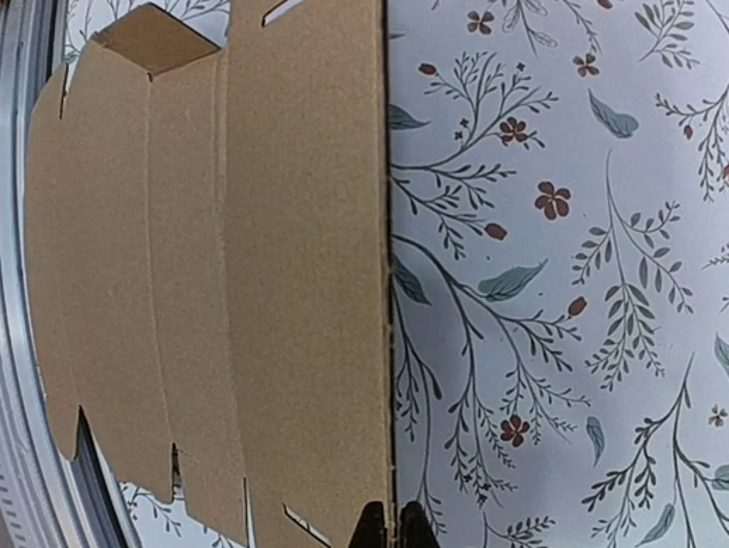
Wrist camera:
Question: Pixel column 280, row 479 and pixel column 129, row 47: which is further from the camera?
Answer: pixel column 129, row 47

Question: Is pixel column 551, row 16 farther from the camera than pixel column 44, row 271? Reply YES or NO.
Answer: NO

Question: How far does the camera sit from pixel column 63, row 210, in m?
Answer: 0.248 metres

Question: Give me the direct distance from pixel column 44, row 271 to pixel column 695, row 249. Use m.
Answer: 0.363 metres

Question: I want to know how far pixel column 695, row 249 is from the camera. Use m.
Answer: 0.181 metres

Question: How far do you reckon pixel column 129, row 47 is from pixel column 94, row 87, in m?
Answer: 0.039 metres

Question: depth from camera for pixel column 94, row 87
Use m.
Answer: 0.233 metres

